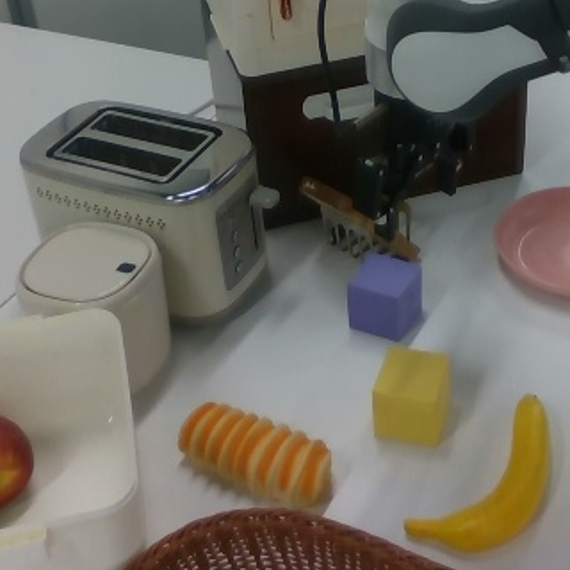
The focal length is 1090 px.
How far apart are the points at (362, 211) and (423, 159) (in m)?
0.074
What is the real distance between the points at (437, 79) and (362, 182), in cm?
23.3
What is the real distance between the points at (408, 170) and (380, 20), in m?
0.163
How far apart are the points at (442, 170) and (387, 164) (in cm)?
11.1
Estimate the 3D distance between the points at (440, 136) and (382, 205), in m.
0.086
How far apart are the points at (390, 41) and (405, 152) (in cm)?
20.6
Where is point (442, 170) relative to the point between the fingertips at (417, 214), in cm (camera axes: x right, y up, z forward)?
2.6, 4.4, 0.8
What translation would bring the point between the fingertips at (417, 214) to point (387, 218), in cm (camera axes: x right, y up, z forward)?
-3.5, -0.1, -4.9
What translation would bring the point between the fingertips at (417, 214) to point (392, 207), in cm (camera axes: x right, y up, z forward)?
-3.1, 1.0, -6.0
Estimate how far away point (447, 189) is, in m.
1.094
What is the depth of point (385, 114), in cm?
97.4
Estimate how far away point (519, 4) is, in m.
0.729
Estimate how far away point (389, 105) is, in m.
0.969
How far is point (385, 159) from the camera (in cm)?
99.1
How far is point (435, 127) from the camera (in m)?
0.966
